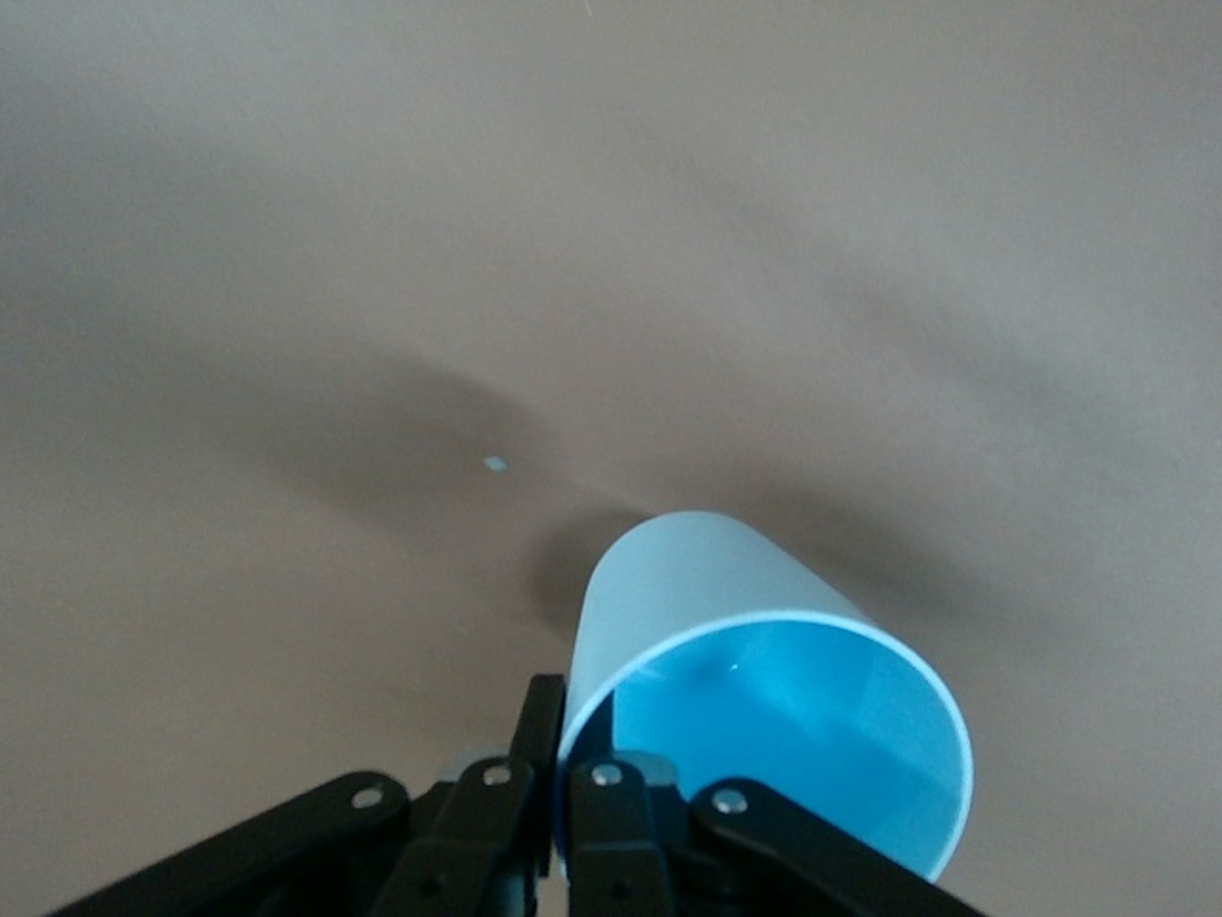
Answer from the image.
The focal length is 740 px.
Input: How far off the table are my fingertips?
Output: The tips are 19.7 centimetres up.
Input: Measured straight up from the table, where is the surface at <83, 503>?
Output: It's 0.0 centimetres up.
